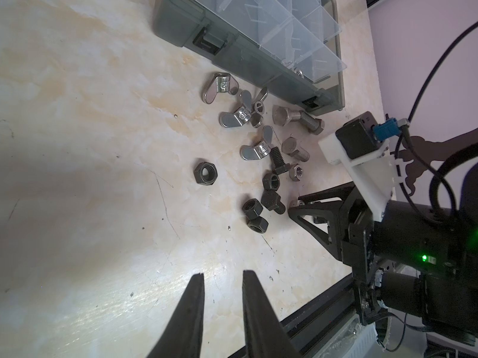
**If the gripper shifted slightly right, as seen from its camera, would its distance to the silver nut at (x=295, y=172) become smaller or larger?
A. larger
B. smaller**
B

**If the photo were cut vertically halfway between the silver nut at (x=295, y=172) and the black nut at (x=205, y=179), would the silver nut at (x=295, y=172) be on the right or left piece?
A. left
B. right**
B

